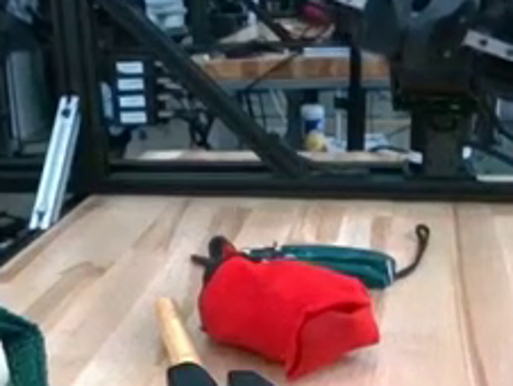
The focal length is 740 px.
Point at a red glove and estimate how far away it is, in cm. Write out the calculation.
Position in the image: (284, 309)
Edge pixels: (206, 286), (366, 344)
Apparent span = sqrt((366 - 206)^2 + (344 - 286)^2) = 170 px
Actual span: about 10.4 cm
Distance = focal length * actual span / apparent span = 740 * 10.4 / 170 = 45.3 cm
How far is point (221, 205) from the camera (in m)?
0.742
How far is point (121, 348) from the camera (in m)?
0.491
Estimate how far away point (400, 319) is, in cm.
50.0
